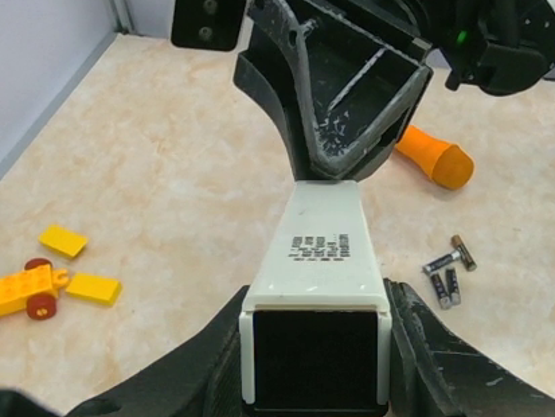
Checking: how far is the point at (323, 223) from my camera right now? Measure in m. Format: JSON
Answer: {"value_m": 0.175}
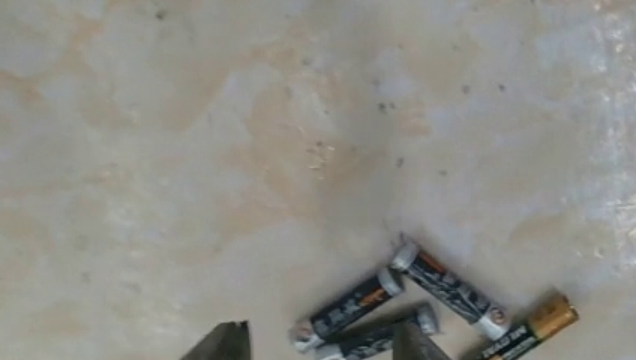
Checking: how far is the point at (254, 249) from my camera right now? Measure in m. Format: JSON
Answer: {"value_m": 0.217}
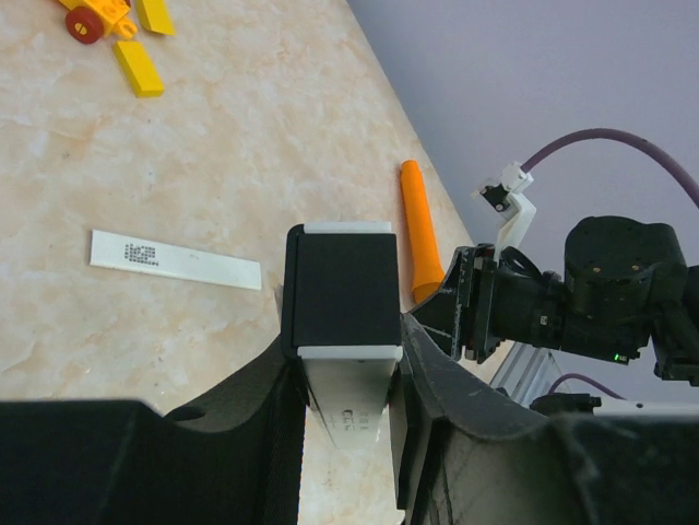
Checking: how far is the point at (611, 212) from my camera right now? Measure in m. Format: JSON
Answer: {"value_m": 0.726}
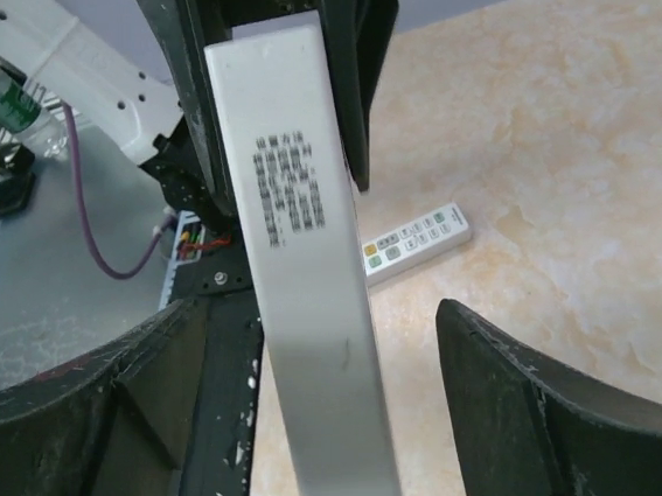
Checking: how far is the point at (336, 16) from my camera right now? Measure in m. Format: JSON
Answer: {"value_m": 0.121}
